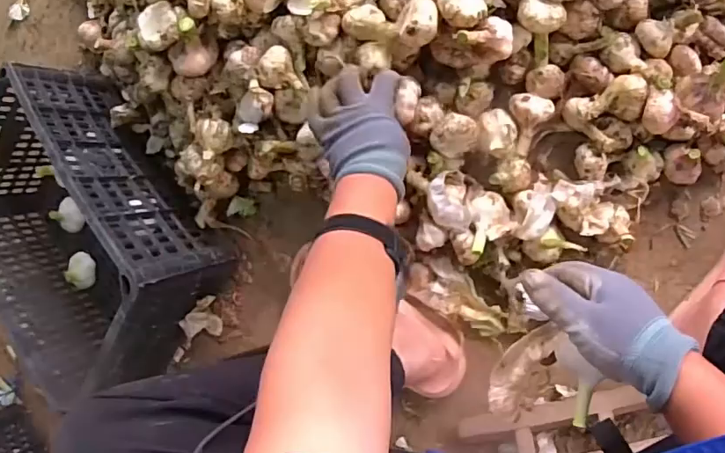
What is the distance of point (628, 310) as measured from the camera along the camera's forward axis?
32.2 centimetres

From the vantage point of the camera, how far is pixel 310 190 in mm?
736

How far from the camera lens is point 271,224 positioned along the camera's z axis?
0.77 metres

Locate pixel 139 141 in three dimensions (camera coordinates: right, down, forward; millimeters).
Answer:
(-362, -137, 809)

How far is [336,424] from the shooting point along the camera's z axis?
0.29 meters

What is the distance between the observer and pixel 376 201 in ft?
1.61

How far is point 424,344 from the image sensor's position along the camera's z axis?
2.108 ft

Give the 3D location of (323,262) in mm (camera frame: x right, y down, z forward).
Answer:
(-29, 26, 397)

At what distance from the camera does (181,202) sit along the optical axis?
2.610 ft

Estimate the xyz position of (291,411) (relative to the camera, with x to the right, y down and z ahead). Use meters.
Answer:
(-0.045, 0.105, 0.300)

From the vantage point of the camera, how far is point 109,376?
609 millimetres

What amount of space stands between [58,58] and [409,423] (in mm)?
921

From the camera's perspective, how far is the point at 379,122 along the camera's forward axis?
53.3 cm
